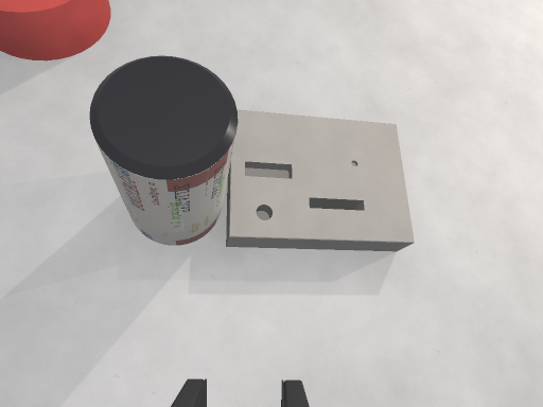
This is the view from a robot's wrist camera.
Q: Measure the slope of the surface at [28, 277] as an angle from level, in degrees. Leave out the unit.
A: 0
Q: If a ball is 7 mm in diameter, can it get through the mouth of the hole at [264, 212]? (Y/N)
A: Y
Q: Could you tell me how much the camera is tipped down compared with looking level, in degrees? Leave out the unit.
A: 67
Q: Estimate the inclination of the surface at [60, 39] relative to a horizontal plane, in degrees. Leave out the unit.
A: 90
